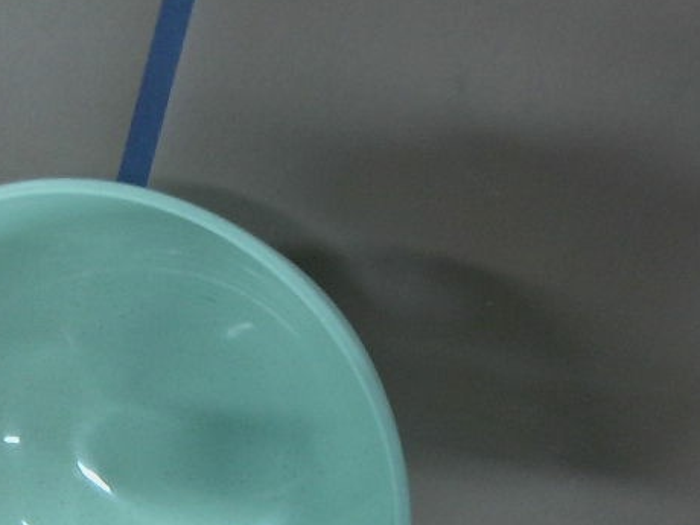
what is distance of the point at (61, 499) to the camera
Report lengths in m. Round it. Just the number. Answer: 0.22
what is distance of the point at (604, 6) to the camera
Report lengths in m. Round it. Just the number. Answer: 0.20
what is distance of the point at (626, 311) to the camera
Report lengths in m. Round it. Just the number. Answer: 0.20
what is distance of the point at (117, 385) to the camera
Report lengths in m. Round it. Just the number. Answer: 0.22
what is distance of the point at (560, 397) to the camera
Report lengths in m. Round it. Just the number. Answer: 0.21
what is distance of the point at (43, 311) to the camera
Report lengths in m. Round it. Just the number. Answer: 0.21
